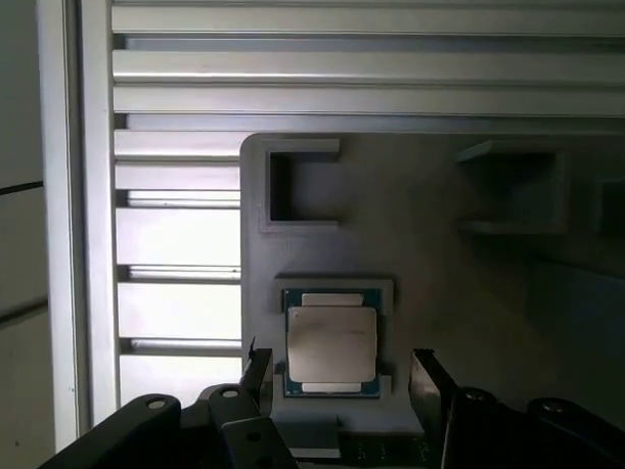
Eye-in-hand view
Find the distance between the plate @ (412,203) and the camera. Tell me briefly.
Roughly 20.1 centimeters.

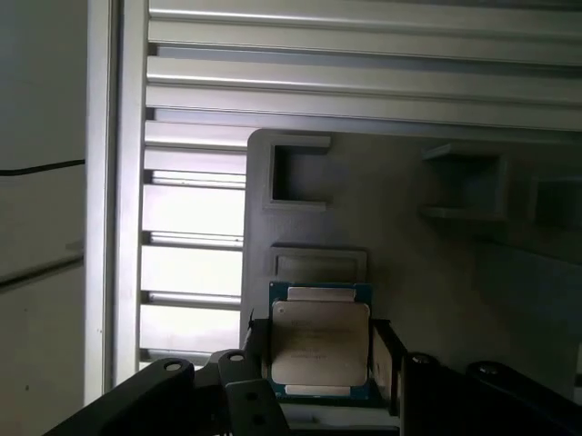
Find the distance between the cpu @ (320,341) and the camera. Tell me briefly.
Roughly 15.6 centimeters.

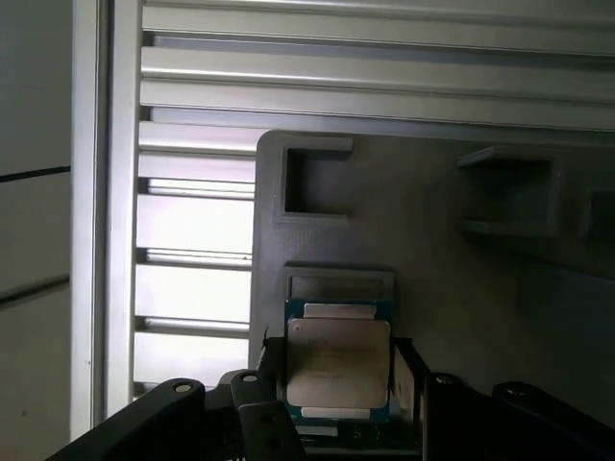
Find the distance between the grey fixture plate @ (432,250) and the camera. Tell me briefly.
Roughly 20.5 centimeters.

